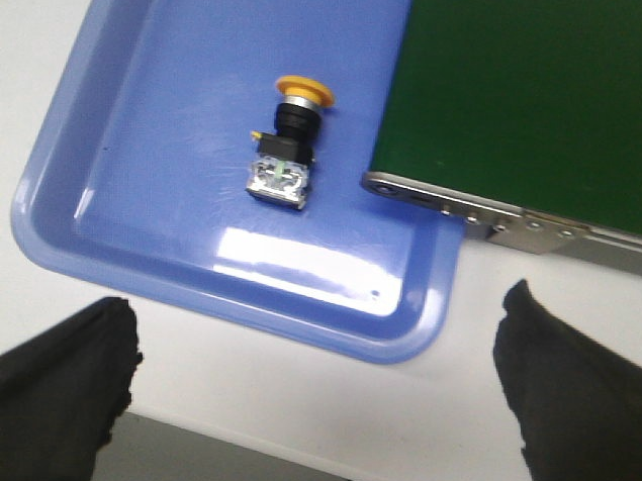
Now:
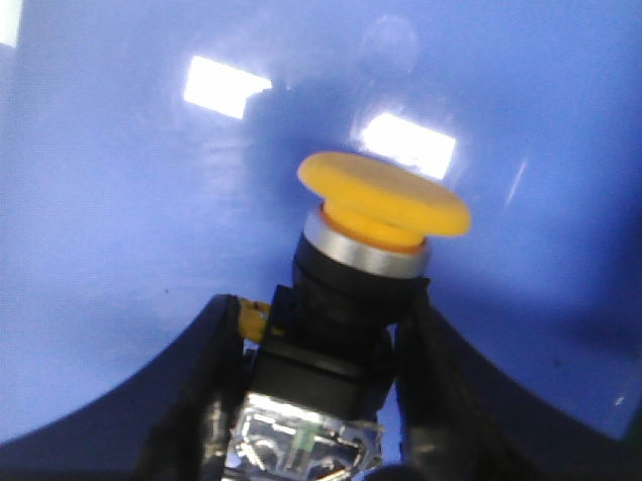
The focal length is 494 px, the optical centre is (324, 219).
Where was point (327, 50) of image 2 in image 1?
[280, 34]
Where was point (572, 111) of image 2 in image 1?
[385, 51]
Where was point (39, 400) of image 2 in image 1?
[137, 196]
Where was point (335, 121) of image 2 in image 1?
[284, 60]
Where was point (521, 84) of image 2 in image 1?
[362, 42]
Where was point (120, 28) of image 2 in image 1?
[197, 30]
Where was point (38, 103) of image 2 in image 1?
[159, 60]
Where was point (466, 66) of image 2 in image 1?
[338, 37]
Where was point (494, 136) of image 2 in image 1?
[353, 63]
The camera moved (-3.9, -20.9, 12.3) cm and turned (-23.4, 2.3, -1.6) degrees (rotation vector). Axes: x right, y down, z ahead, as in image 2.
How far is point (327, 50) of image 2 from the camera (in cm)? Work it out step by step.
Match in image 1: (280, 34)
Lens distortion: small
Corrected for the turn = (280, 34) rotated by (23.4, -2.3, 1.6) degrees = (253, -261)
Shift in y = -261 - 50 = -311 px
Pixels from centre = -261 - 219 = -480 px
Depth = (focal length * move down - pixels from centre * move ahead) / shift = (494 * (-20.9) - (-480) * 12.3) / (-311) = (-10324.6 - (-5904)) / (-311) = -4420.6 / (-311) = 14.2 cm
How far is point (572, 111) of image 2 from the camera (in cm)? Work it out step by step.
Match in image 1: (385, 51)
Lens distortion: small
Corrected for the turn = (385, 51) rotated by (23.4, -2.3, 1.6) degrees = (388, -225)
Shift in y = -225 - 111 = -336 px
Pixels from centre = -225 - 219 = -444 px
Depth = (focal length * move down - pixels from centre * move ahead) / shift = (494 * (-20.9) - (-444) * 12.3) / (-336) = (-10324.6 - (-5461.2)) / (-336) = -4863.4 / (-336) = 14.5 cm
